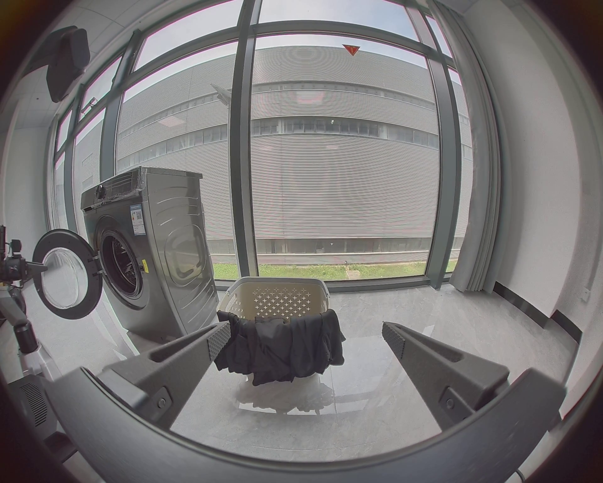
Question: From the camera, how far is point (370, 189)? Use centimetres. Number only.
Answer: 103.0

Question: Report the depth value at point (336, 180). Use centimetres. Number only.
Answer: 101.6

Question: Which is farther out, point (350, 170) or point (360, 272)?
Answer: point (360, 272)

Question: Give the depth of point (267, 130) relative to the camera. Use centimetres. Number only.
Answer: 91.8

